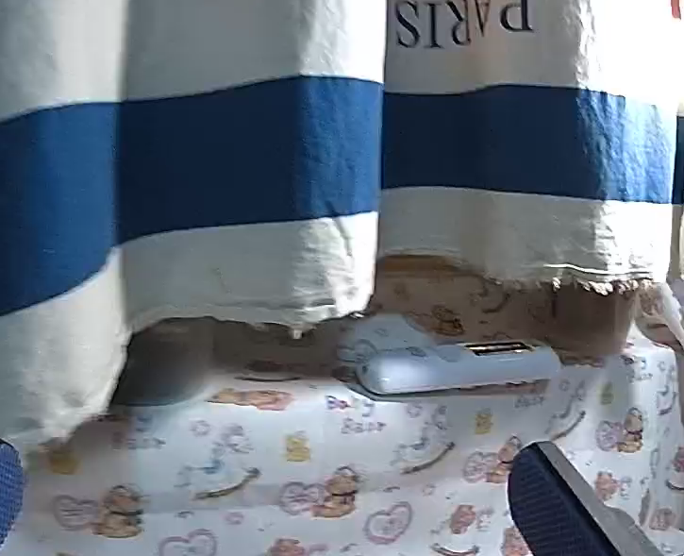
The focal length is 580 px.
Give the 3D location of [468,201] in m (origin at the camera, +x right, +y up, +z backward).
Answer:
(0.083, 0.049, -0.371)

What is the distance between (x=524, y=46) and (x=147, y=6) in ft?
0.689

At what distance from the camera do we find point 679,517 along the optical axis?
454 millimetres

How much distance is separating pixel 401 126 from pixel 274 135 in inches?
6.12

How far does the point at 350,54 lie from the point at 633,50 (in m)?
0.194

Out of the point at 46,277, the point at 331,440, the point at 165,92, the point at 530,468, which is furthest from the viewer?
the point at 331,440

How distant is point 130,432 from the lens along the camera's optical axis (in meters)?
0.285

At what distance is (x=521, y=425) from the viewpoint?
390 mm

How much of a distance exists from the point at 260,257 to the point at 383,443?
15.3 centimetres

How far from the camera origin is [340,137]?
255mm

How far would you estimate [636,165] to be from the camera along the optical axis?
0.321 m

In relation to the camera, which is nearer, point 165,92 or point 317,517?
point 165,92

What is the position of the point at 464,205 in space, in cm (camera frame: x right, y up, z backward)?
(8.2, 4.7, -37.6)

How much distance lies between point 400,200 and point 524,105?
0.361 ft

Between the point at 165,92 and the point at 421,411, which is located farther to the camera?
the point at 421,411

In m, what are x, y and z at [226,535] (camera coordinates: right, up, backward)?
(-0.064, -0.153, -0.313)

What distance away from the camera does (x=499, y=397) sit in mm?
377

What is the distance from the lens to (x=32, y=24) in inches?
6.52

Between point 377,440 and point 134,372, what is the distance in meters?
0.149

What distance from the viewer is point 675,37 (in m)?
0.343

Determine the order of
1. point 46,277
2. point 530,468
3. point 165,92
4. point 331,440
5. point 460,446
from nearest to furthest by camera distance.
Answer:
1. point 530,468
2. point 46,277
3. point 165,92
4. point 331,440
5. point 460,446

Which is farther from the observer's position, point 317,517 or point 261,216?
point 317,517

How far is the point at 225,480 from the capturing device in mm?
305
